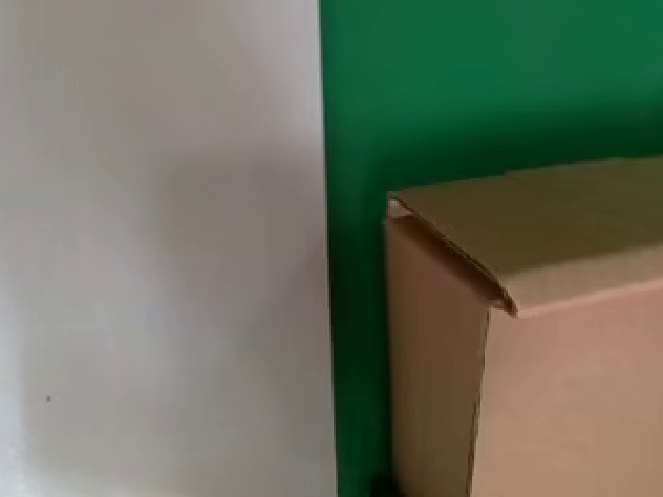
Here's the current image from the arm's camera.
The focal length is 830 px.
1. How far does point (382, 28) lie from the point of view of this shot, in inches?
Somewhere near 5.7 in.
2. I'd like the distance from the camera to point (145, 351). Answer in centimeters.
About 15.4 cm.
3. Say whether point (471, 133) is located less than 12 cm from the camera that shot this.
nope
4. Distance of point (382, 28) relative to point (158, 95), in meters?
I'd say 0.041 m.
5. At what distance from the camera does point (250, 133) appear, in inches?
5.8 in from the camera.
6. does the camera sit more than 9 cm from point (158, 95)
yep
